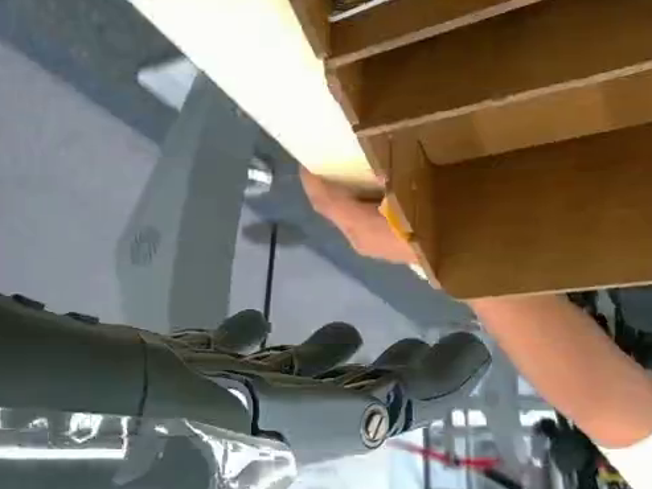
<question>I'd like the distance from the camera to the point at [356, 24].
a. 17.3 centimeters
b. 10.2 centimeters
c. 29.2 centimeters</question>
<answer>a</answer>
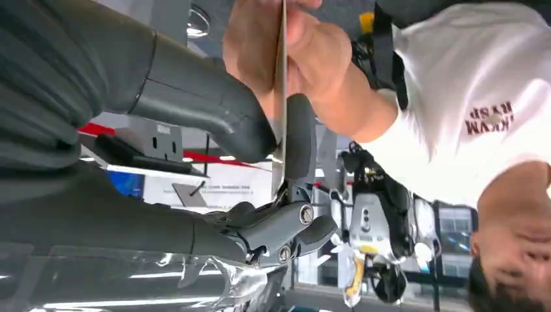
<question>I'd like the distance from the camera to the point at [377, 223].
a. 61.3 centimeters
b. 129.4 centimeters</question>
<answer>b</answer>
